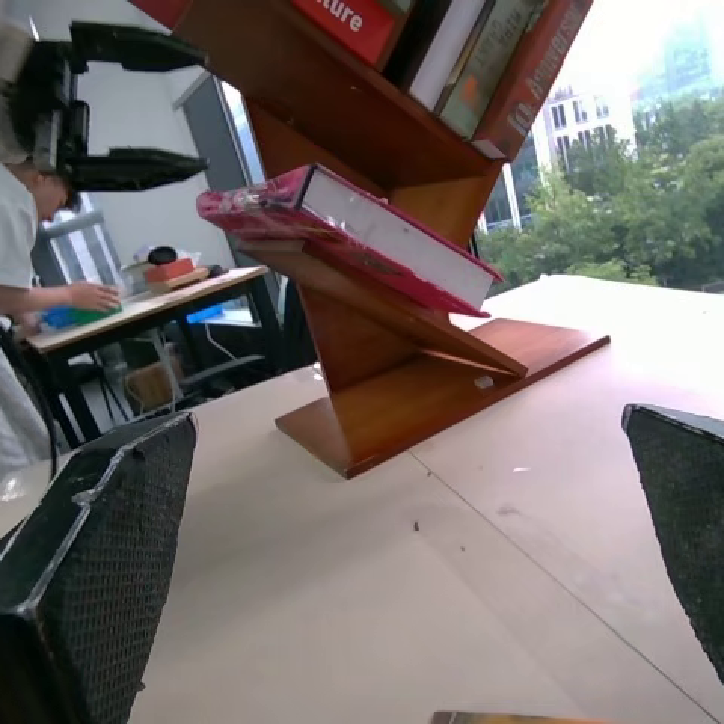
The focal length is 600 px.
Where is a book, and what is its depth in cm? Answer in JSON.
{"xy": [306, 211], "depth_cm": 34.1}
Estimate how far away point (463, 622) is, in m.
0.284
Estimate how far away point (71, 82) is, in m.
0.358
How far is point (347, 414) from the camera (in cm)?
54.7
